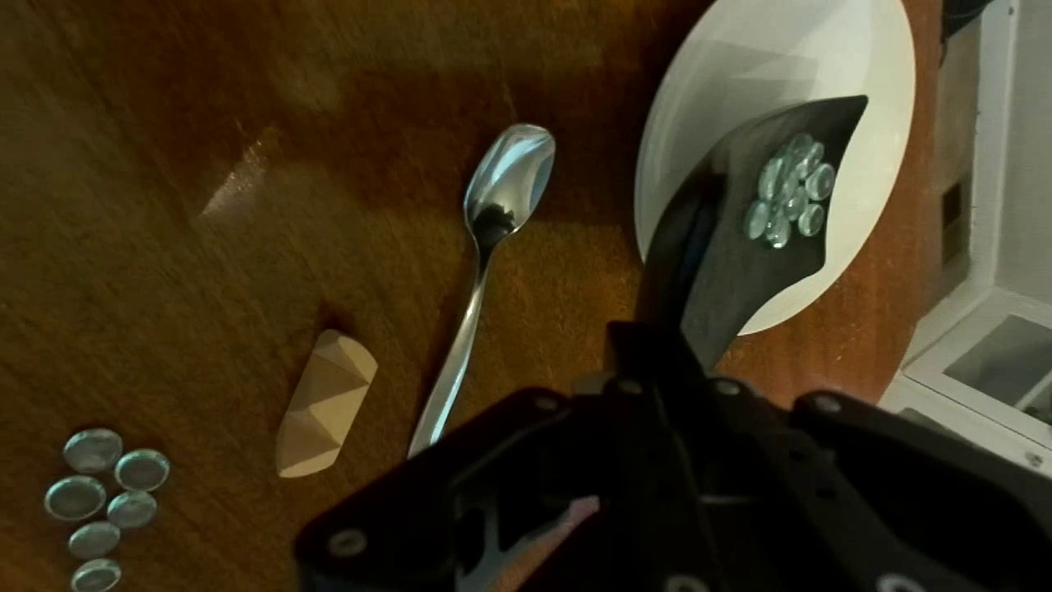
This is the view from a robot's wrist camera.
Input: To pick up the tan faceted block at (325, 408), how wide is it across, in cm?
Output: 3.2 centimeters
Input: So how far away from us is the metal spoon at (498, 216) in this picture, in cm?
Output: 29.7 centimeters
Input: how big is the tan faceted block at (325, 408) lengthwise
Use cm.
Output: 7.5 centimeters
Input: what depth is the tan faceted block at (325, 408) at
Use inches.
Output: 11.0 inches
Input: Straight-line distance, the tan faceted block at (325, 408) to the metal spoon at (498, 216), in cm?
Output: 12.2 centimeters
